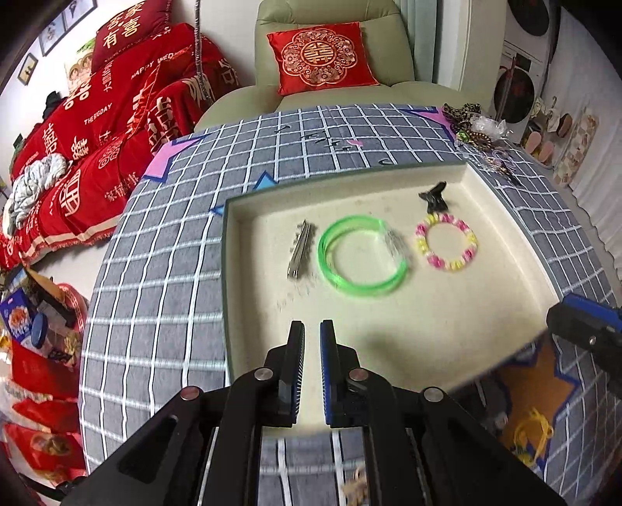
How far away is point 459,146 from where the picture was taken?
314mm

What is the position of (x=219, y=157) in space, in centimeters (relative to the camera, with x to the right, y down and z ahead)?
(-15.1, -17.4, 33.2)

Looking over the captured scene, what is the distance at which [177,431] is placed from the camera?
48 mm

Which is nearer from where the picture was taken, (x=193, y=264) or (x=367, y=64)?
(x=193, y=264)

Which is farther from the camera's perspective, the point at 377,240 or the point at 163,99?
the point at 163,99

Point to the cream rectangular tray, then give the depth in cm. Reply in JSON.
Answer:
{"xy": [388, 342], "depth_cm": 16.8}

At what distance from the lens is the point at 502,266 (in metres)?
0.19

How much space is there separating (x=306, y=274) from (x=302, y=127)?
0.944 ft

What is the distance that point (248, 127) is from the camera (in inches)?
15.22

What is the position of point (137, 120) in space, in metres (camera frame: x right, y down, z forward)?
(-0.780, -0.642, 0.692)

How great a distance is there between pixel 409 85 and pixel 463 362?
1.10 meters

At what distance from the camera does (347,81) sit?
74.2 centimetres

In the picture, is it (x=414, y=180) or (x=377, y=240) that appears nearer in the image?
(x=377, y=240)

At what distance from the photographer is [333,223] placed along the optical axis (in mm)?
215

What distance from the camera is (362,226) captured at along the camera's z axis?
0.23 m

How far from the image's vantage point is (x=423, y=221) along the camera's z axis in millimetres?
223

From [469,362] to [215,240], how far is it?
267mm

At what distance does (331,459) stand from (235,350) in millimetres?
105
